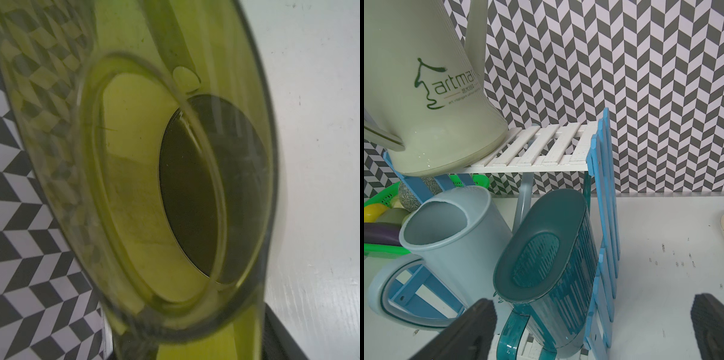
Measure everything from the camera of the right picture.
**Question:** how far forward must the claw go to be level with the light blue jug at (454, 243)
[cm] Round it. Just the number.
**Answer:** 11

**Question:** Relative to the gripper's current aim, how far over and up or down is the cream jug at (416, 77)? [cm] Round it. Just the number. Positive means left and down.
**Answer:** (13, -9)

**Question:** How much does the wrist need to advance for the fingertips to be even with the cream jug at (416, 77)? [cm] Round it. Just the number.
**Answer:** 12

**Question:** My hand camera: how far up or down to the shelf rack at (562, 144) from my aim? [cm] Round it. Just the number. Positive means down.
**Answer:** -3

